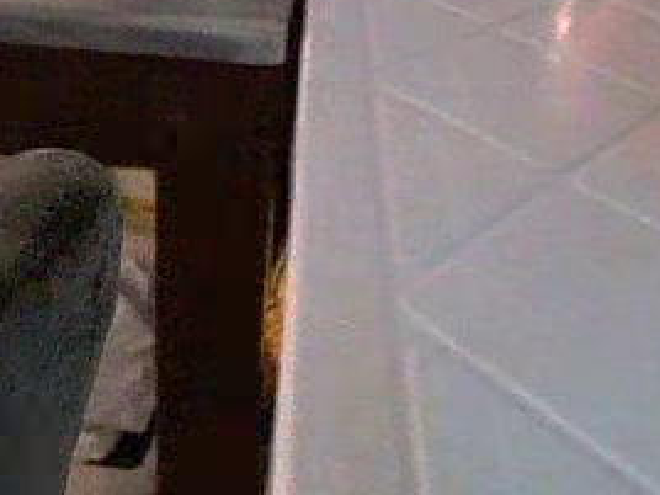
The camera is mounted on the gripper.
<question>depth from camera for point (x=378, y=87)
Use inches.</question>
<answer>About 16.7 inches.</answer>
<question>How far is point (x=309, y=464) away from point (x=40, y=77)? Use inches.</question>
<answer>About 12.6 inches.</answer>
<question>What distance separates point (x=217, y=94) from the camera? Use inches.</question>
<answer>About 19.4 inches.</answer>
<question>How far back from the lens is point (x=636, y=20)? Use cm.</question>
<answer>About 54.0 centimetres.</answer>
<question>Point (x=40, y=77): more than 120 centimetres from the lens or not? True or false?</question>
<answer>False.</answer>
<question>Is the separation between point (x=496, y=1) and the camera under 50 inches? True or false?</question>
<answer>True.</answer>
